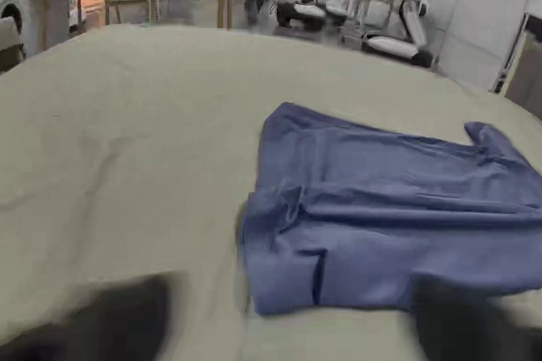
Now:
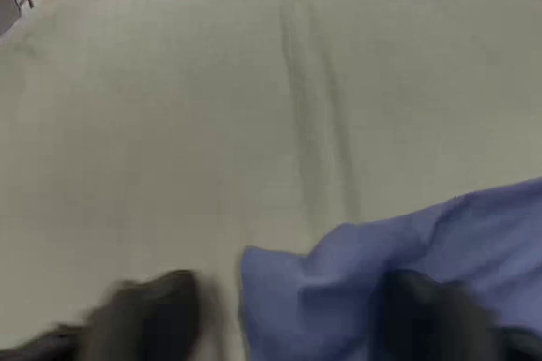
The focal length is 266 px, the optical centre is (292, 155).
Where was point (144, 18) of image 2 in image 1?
[211, 77]
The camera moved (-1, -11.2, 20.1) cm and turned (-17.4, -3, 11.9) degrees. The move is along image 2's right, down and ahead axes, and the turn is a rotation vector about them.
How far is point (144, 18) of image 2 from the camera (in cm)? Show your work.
Match in image 1: (211, 77)
Lens distortion: too large to triangulate
Depth: about 25.8 cm
